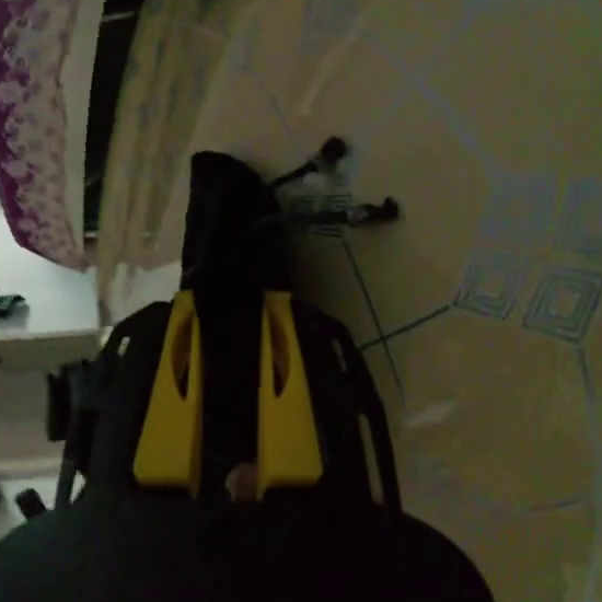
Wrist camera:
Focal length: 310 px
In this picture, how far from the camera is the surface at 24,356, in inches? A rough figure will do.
69 in.
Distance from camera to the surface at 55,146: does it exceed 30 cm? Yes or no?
Yes.
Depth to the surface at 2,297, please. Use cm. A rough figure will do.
162 cm.
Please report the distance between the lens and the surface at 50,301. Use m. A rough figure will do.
1.89 m.
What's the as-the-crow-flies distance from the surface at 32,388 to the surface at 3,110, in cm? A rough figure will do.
216 cm.
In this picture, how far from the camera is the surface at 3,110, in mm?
555 mm.
